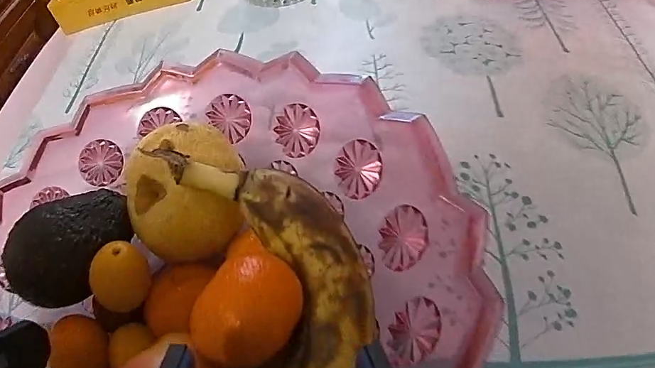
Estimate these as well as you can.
[request] Which is nearer to us in this shot, the big orange located at [247, 315] or the pink scalloped plate located at [415, 130]?
[reply] The big orange.
[request] Before the grasp: does the big orange located at [247, 315] fit within a 3 inches grip aperture?
[reply] Yes.
[request] Distance of the spotted banana located at [322, 265] from the lens?
[reply] 6.8 inches.
